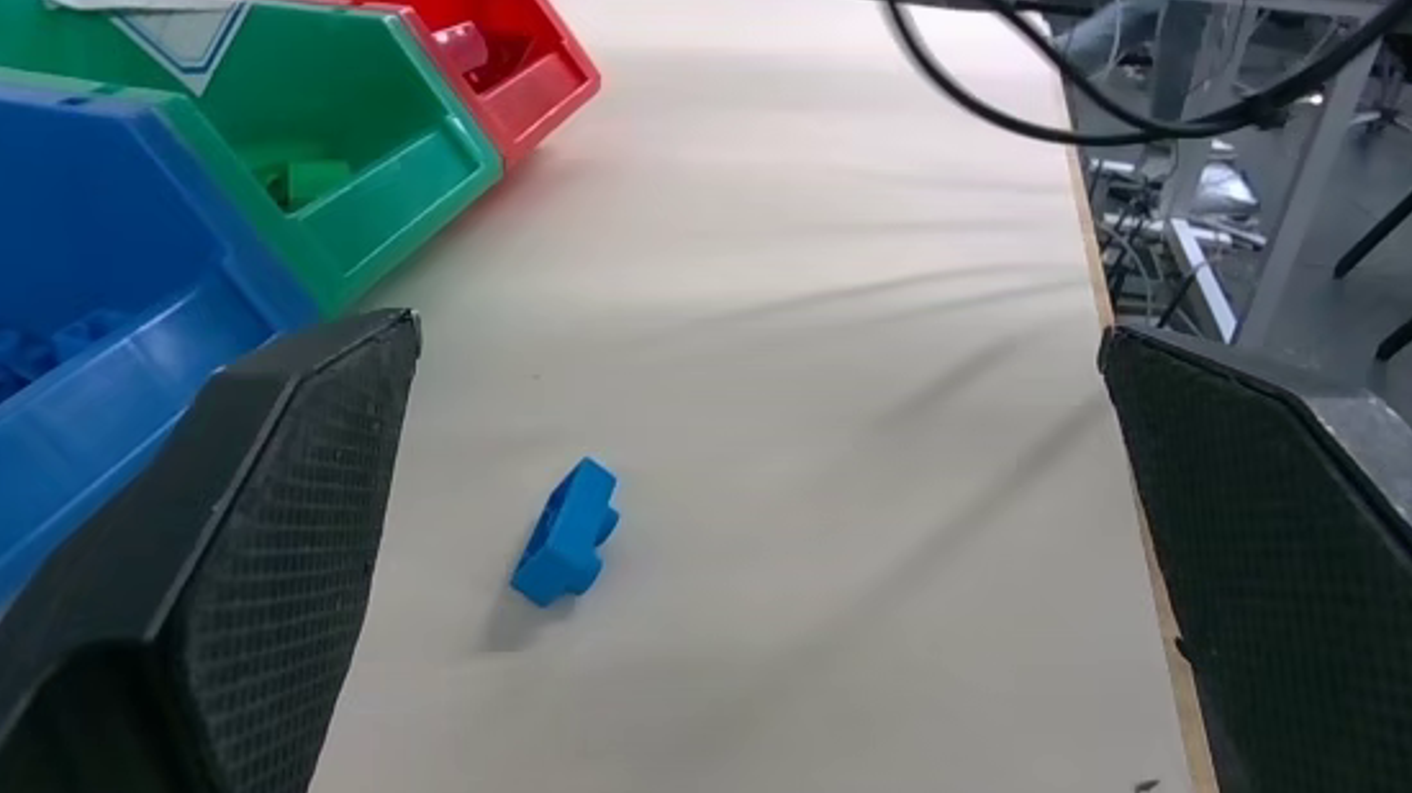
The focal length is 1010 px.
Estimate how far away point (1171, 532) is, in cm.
8.8
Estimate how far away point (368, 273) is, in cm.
28.8
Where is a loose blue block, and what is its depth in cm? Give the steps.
Location: (563, 532)
Edge pixels: (539, 604), (608, 467)
Apparent span = √((608 − 539)² + (604 − 467)²) = 153 px
Physical span ≈ 3.6 cm
Distance from the camera = focal length × physical span ÷ apparent span = 1010 × 3.6 ÷ 153 = 23.8 cm
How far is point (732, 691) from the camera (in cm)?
20.3
